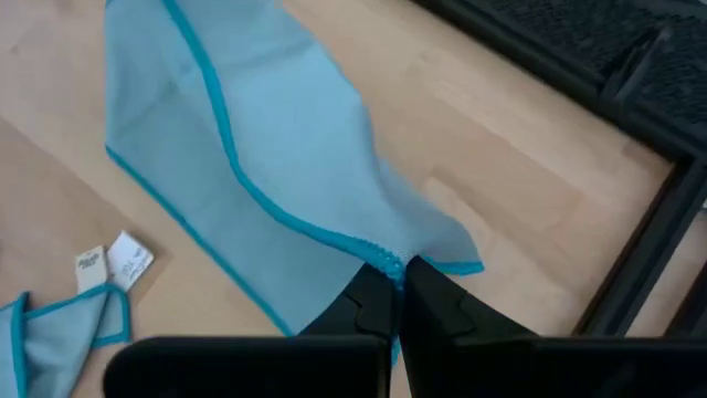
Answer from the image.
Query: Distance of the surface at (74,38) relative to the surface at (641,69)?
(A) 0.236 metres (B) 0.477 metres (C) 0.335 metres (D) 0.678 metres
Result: (B) 0.477 metres
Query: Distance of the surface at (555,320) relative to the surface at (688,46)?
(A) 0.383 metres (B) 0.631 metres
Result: (B) 0.631 metres
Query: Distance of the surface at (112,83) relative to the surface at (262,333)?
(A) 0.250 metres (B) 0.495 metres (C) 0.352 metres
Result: (A) 0.250 metres
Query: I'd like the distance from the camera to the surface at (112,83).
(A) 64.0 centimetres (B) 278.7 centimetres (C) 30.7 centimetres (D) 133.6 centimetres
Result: (C) 30.7 centimetres
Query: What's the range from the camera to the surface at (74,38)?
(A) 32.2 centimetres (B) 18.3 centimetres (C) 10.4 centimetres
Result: (A) 32.2 centimetres
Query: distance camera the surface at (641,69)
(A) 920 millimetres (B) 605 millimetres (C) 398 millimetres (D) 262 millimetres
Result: (D) 262 millimetres
